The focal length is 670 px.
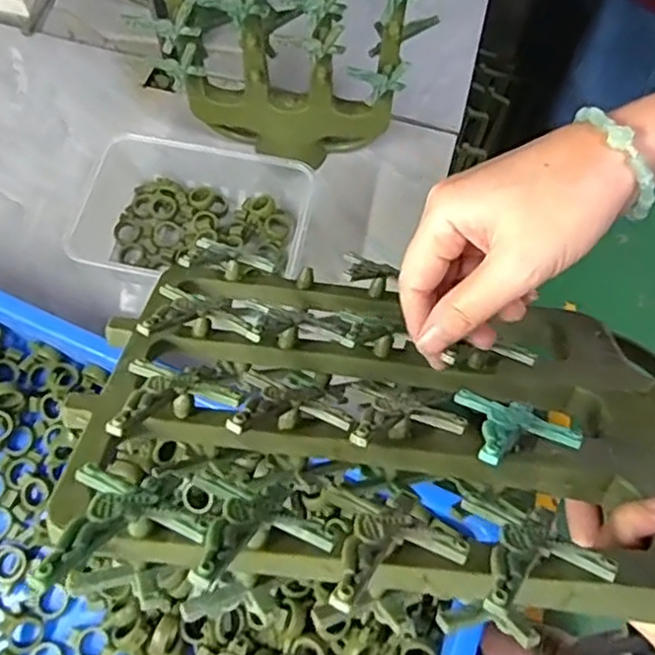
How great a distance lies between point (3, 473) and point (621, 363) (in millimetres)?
503

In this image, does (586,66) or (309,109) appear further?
(586,66)

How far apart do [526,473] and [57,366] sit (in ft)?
1.461

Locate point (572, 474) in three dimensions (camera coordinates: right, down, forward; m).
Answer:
(0.115, 0.068, 0.322)

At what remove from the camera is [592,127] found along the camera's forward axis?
0.286m

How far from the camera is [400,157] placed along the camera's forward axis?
738 mm

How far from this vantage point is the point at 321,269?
2.210 feet

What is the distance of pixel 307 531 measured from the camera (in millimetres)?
256

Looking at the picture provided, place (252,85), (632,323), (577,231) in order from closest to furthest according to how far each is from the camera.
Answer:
1. (577,231)
2. (252,85)
3. (632,323)

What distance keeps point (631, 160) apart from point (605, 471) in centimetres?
14.4

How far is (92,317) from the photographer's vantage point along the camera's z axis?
0.657 metres

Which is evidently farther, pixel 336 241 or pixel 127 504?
pixel 336 241

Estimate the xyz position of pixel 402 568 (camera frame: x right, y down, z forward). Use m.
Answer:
(0.029, 0.093, 0.271)

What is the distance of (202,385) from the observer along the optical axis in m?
0.307

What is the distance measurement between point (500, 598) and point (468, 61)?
73.5cm

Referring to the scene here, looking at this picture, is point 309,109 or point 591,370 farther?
point 309,109

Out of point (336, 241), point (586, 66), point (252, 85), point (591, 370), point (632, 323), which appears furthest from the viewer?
point (632, 323)

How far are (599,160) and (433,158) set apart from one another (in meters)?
0.485

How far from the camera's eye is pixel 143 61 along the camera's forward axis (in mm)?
777

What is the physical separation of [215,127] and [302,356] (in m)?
0.427

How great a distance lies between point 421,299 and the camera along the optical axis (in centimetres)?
33.2

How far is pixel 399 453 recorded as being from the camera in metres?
0.325

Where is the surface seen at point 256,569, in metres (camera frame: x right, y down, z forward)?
(-0.028, 0.095, 0.275)
